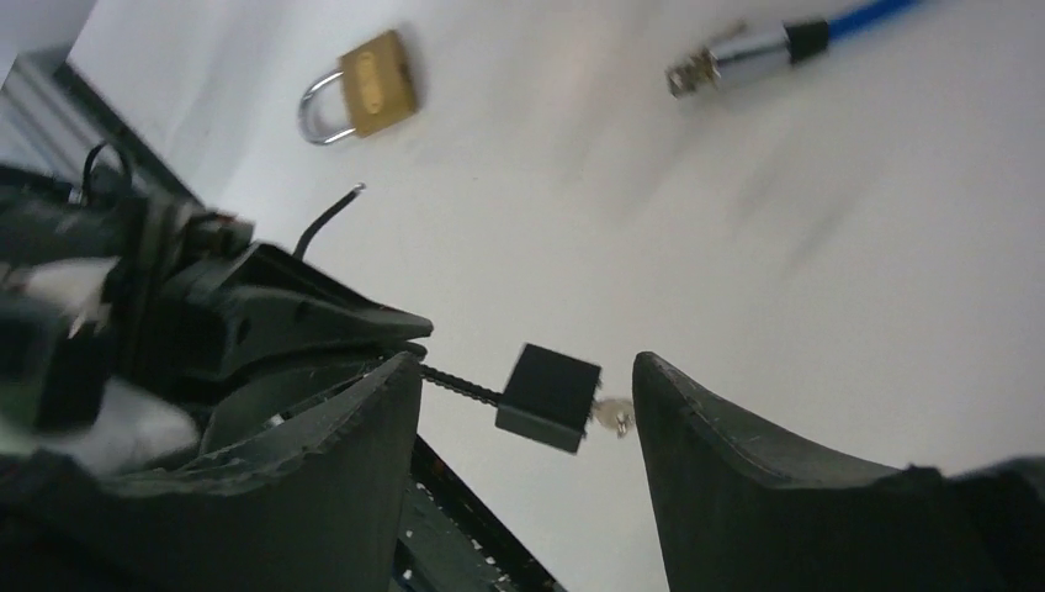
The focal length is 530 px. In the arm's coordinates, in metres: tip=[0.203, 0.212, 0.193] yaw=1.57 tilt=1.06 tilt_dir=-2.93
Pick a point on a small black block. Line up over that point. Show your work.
Small black block: at (553, 382)
Where the gripper would land: (570, 361)
Error right in the picture ≈ -0.004 m
Error up in the picture ≈ -0.007 m
Picture right, in the arm's axes = (cos(yaw), sin(yaw)) = (cos(1.57), sin(1.57)) = (0.001, 1.000)
Picture up, in the arm's axes = (-sin(yaw), cos(yaw)) = (-1.000, 0.001)
Move = error right × picture right + error up × picture up = -0.004 × (0.001, 1.000) + (-0.007) × (-1.000, 0.001) = (0.007, -0.004) m
Target = tip + move = (0.203, 0.212) + (0.007, -0.004) = (0.210, 0.208) m
Distance to move = √(0.007² + (-0.004)²) = 0.008 m
Lined up before moving (within 0.02 m)? 0.008 < 0.02, so yes
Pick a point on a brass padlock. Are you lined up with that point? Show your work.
Brass padlock: at (371, 73)
Where the gripper would land: (570, 361)
Error right in the picture ≈ -0.178 m
Error up in the picture ≈ 0.211 m
Picture right, in the arm's axes = (cos(yaw), sin(yaw)) = (cos(1.57), sin(1.57)) = (0.001, 1.000)
Picture up, in the arm's axes = (-sin(yaw), cos(yaw)) = (-1.000, 0.001)
Move = error right × picture right + error up × picture up = -0.178 × (0.001, 1.000) + 0.211 × (-1.000, 0.001) = (-0.211, -0.178) m
Target = tip + move = (0.203, 0.212) + (-0.211, -0.178) = (-0.008, 0.034) m
Distance to move = √((-0.211)² + (-0.178)²) = 0.276 m
Lined up (within 0.02 m)? 0.276 ≥ 0.02, so no
